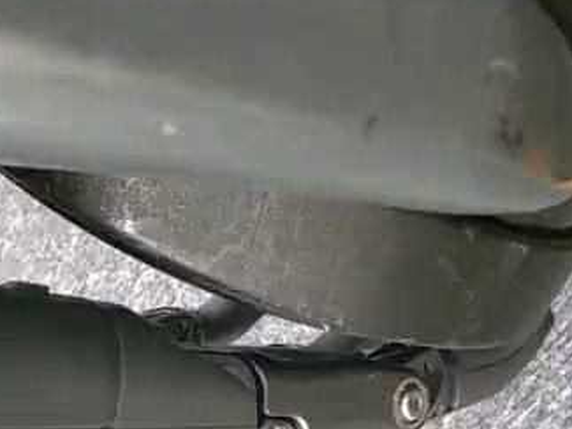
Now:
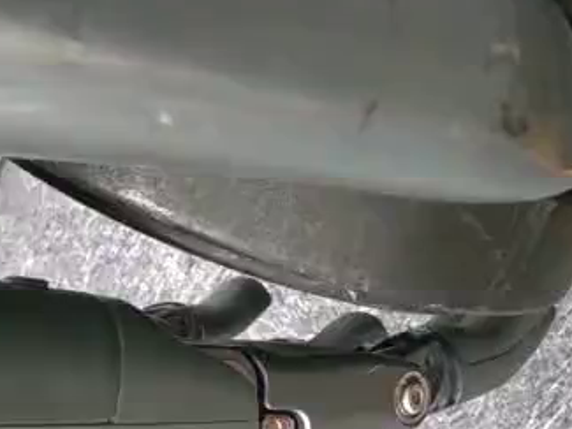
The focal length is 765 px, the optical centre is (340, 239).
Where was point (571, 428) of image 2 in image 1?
[545, 420]
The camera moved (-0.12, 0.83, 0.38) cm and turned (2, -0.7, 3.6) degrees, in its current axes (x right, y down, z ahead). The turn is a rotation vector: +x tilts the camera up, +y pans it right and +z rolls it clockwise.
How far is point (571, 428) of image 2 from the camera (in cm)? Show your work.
Match in image 1: (545, 420)
Lens distortion: small
Without the rotation = (545, 420) rotated by (-2, 0.7, -3.6) degrees = (569, 435)
Disparity in y = 435 - 428 = 7 px, too small to triangulate
Depth by eye ≈ 71.0 cm
